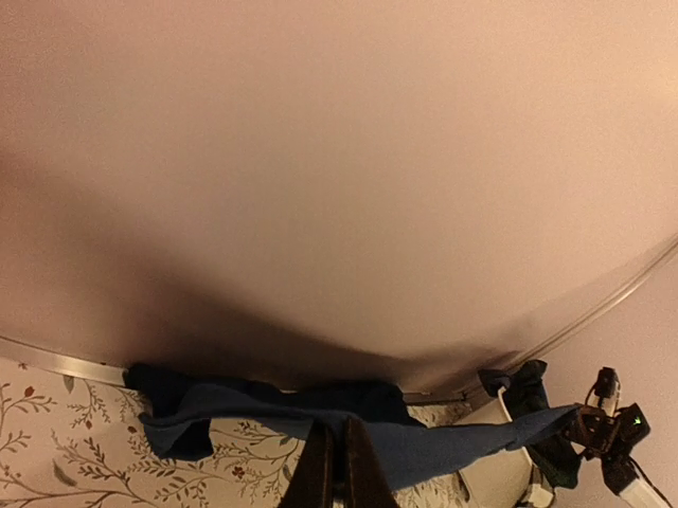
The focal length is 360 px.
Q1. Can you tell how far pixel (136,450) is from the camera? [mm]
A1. The estimated depth of pixel (136,450) from the camera is 265 mm.

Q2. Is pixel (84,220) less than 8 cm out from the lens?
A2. No

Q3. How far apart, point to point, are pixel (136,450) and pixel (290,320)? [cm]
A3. Pixel (136,450) and pixel (290,320) are 20.0 cm apart.

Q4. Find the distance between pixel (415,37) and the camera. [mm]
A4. From the lens, pixel (415,37) is about 164 mm away.

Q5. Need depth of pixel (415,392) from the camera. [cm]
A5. The z-distance from the camera to pixel (415,392) is 74.3 cm.

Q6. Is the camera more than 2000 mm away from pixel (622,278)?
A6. No

